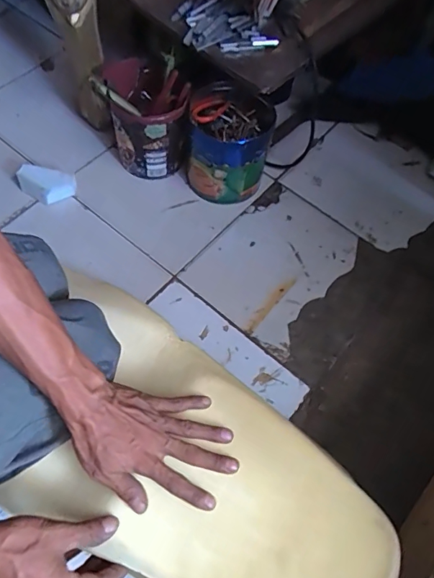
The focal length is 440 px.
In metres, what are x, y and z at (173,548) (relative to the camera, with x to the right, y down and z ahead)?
(-0.045, 0.267, 0.448)

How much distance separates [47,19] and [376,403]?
1.091 metres

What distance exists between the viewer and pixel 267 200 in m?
0.869

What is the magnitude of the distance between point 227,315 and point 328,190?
1.129 feet

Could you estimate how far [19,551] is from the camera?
0.383m

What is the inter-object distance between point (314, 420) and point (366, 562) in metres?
0.275

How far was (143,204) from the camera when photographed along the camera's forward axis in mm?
846

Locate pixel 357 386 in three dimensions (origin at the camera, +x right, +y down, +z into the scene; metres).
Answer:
(0.224, 0.156, 0.712)

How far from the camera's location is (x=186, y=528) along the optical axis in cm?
45.8

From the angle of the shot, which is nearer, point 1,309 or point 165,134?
point 1,309

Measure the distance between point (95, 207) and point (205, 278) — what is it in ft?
0.819

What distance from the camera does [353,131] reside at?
3.184 feet

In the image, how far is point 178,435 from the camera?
48.2 cm

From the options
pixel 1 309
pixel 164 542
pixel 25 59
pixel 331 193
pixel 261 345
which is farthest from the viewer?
pixel 25 59

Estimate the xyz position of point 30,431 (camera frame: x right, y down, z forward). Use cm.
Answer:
(-19.6, 15.0, 45.7)

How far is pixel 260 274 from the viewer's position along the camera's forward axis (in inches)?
30.76

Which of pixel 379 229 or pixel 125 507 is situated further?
pixel 379 229

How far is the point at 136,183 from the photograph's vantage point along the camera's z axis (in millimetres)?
862

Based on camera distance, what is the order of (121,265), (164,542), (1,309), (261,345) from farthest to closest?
1. (121,265)
2. (261,345)
3. (164,542)
4. (1,309)

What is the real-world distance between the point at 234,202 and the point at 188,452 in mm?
509

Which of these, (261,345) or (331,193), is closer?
(261,345)

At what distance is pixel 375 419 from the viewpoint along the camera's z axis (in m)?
0.669

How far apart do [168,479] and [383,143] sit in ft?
2.691
